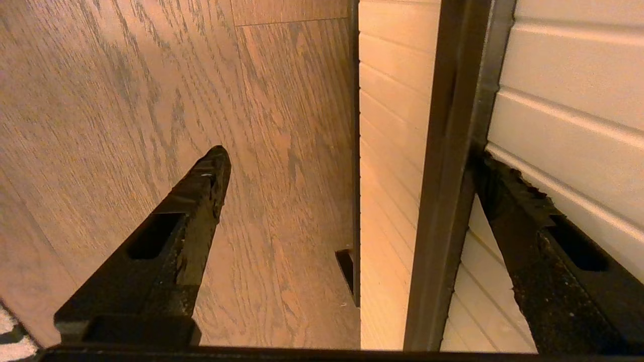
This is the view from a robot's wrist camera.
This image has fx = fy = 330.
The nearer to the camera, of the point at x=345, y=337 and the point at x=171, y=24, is the point at x=171, y=24.
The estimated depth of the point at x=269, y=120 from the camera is 394 millimeters.
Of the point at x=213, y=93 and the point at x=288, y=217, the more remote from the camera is the point at x=288, y=217.
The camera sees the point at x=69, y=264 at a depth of 409 millimeters.
